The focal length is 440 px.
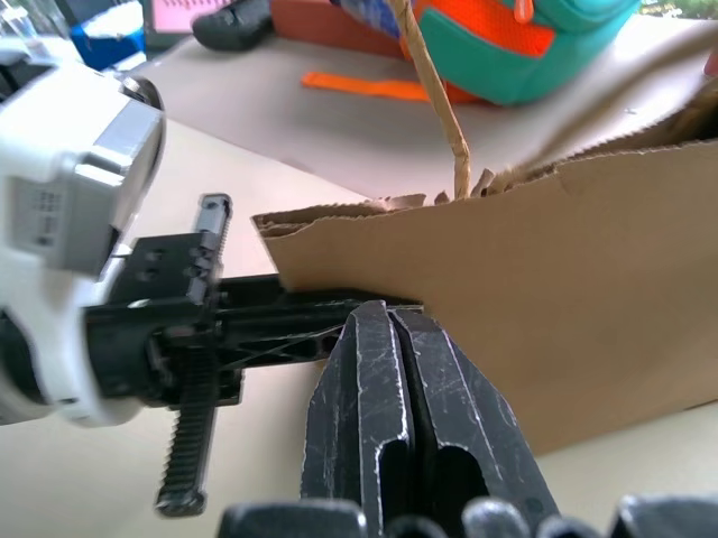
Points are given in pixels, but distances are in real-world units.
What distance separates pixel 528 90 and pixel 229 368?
1.021 ft

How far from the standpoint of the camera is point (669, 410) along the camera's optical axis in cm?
18.6

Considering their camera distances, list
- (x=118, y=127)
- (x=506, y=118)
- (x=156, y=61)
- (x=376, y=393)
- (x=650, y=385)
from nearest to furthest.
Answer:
(x=376, y=393), (x=118, y=127), (x=650, y=385), (x=506, y=118), (x=156, y=61)

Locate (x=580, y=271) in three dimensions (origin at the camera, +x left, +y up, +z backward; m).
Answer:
(-0.064, 0.000, -0.123)

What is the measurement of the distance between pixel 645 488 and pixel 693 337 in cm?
6.8

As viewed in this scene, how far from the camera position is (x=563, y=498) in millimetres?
176

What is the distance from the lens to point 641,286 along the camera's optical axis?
0.428 ft

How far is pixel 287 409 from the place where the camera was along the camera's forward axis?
225 mm

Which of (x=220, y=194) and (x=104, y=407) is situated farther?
(x=220, y=194)

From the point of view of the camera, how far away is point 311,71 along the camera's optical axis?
0.467 m

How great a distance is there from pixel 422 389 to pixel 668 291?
11.0 cm

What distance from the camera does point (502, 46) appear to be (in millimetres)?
311

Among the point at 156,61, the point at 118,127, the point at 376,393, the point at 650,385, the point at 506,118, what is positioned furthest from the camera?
the point at 156,61

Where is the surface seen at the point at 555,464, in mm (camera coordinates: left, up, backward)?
(-85, -81, -183)

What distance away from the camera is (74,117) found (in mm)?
99

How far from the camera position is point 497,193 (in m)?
0.104

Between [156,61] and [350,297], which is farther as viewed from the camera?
[156,61]

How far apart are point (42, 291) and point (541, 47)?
33.3 cm

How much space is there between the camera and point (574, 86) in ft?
1.195

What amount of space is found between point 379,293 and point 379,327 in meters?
0.055

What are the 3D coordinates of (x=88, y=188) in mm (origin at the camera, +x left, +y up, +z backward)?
(57, 18, -94)

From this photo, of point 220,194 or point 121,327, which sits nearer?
point 121,327

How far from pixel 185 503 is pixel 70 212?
3.08 inches
